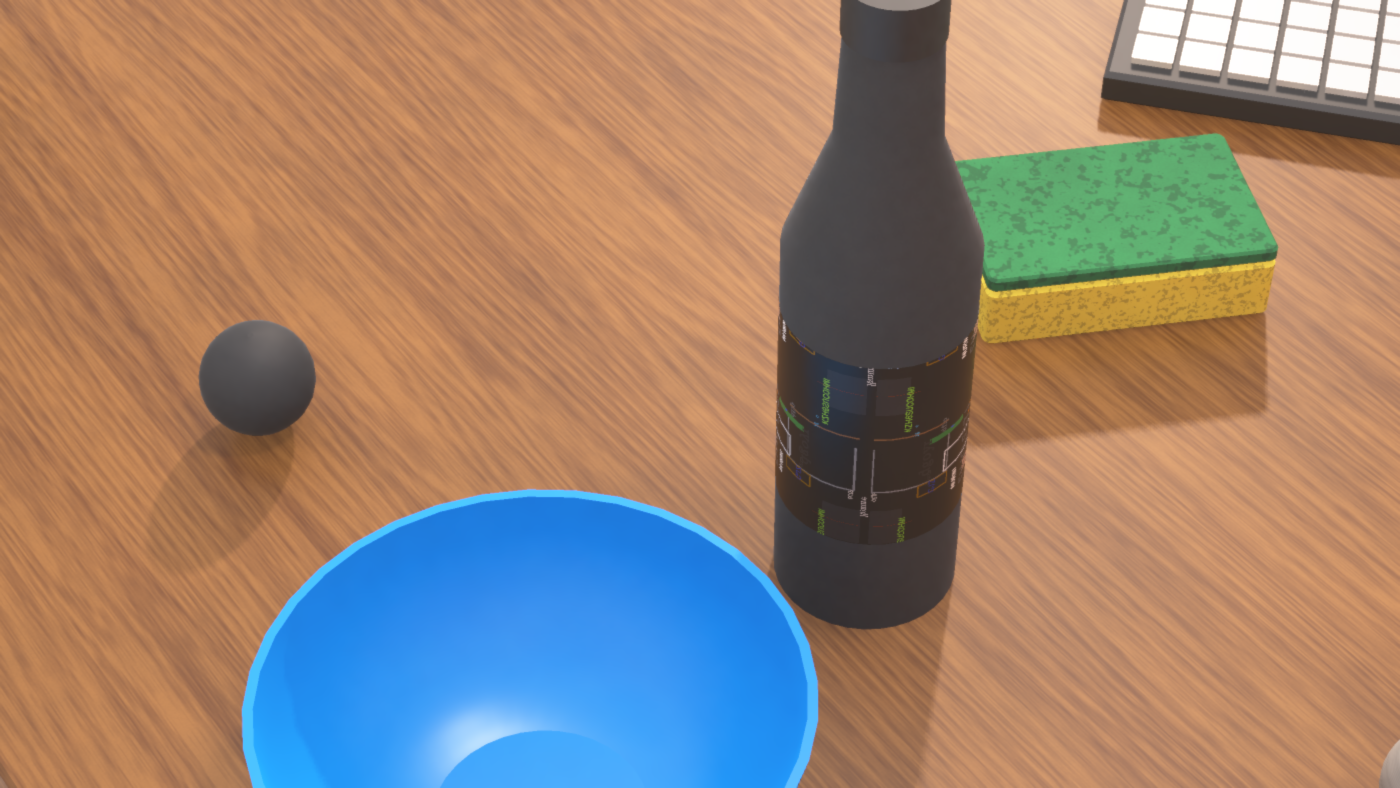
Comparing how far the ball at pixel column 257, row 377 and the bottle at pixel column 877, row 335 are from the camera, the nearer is the bottle.
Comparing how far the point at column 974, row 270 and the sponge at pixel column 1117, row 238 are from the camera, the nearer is the point at column 974, row 270.
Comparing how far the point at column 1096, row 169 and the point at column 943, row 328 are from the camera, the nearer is the point at column 943, row 328.
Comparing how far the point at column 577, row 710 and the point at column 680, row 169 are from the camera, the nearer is the point at column 577, row 710.
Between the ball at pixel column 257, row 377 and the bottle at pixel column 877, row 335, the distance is 23.7 centimeters.
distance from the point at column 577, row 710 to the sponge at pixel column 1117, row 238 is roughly 27.1 centimeters
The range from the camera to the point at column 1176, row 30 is 104.6 centimeters.
